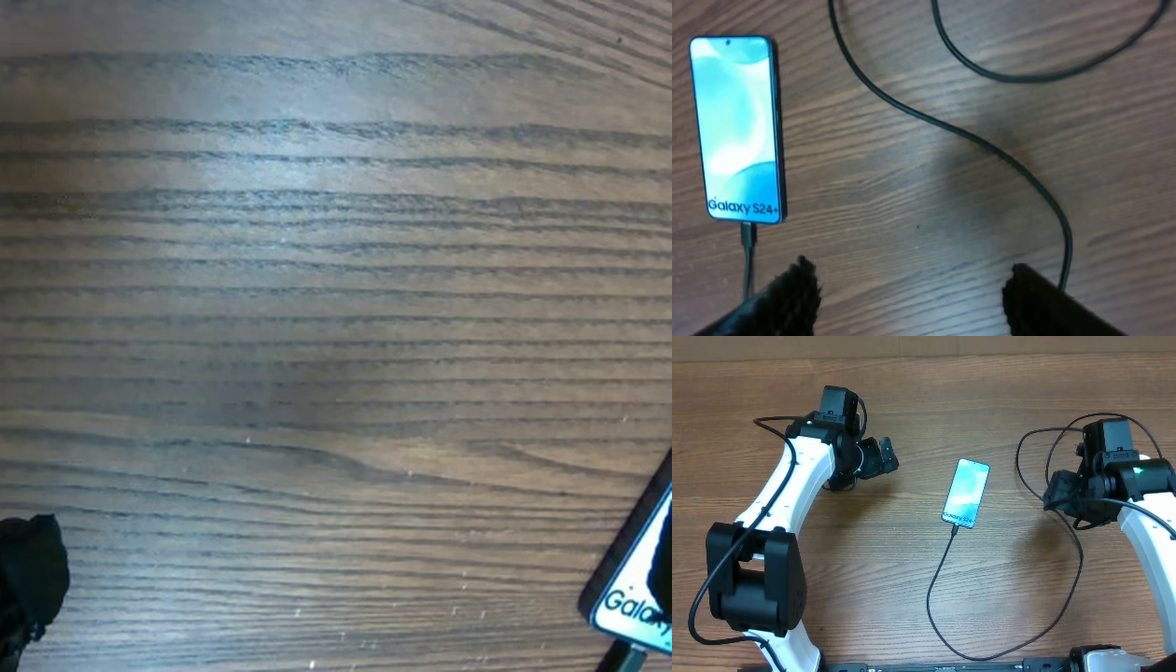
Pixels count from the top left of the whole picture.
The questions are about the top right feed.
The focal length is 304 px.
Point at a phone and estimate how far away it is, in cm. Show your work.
Pixel: (736, 129)
Endpoints: (731, 36), (743, 220)
Apparent size = √((743 − 731)² + (220 − 36)²) = 184 px
Real size ≈ 15.5 cm
Depth = focal length × real size / apparent size = 304 × 15.5 / 184 = 25.6 cm
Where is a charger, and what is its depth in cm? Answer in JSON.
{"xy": [1007, 158], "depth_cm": 22.9}
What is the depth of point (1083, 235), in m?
0.236
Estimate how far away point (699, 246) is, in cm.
29.2
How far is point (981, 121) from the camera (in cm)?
23.2
